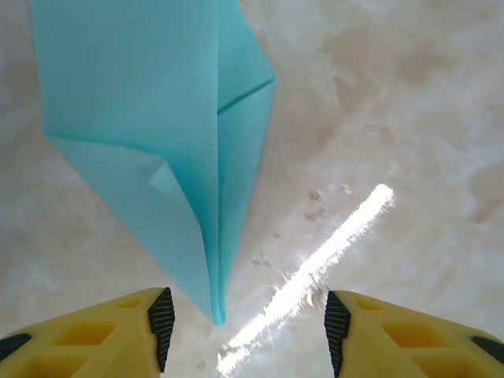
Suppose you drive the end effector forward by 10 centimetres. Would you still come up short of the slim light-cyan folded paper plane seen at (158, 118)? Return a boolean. false
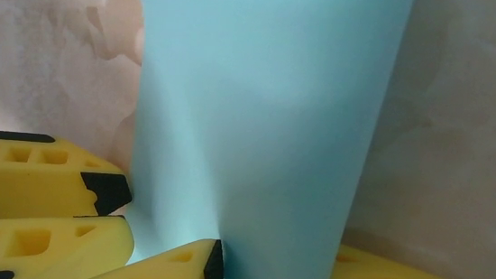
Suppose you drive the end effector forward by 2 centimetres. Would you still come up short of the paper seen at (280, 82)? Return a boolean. false
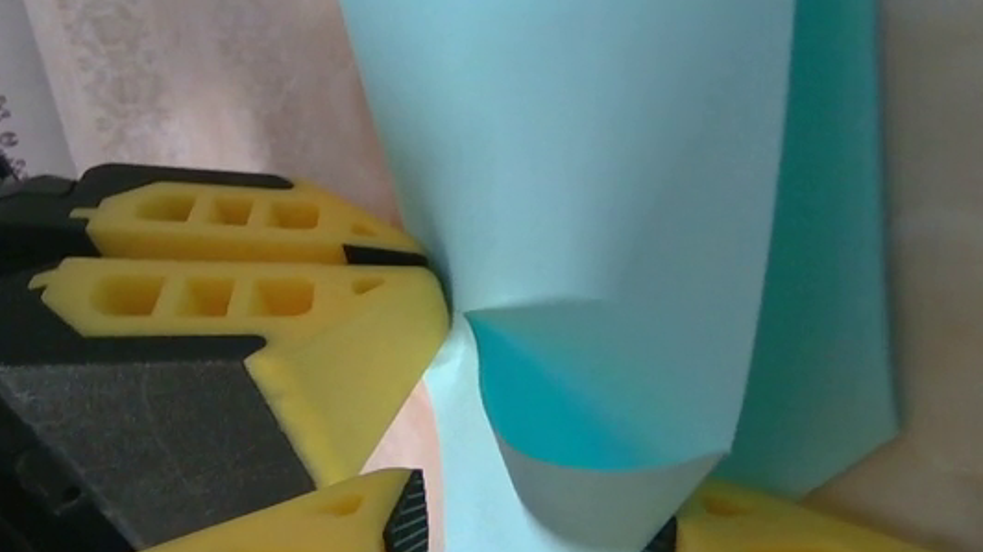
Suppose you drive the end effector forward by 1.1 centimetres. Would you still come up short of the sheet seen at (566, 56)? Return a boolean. true
